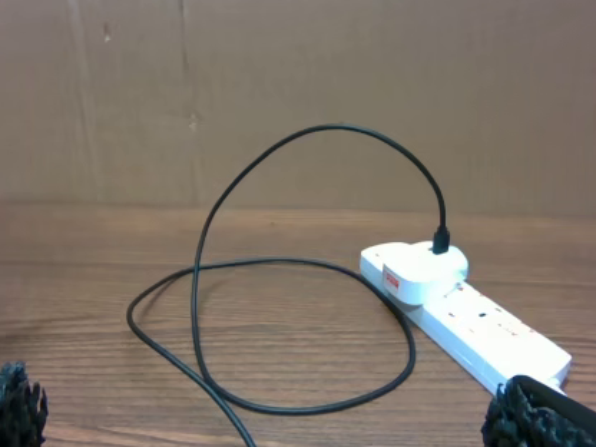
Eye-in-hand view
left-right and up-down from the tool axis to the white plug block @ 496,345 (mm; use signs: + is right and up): 159, -148
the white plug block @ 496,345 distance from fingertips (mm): 296
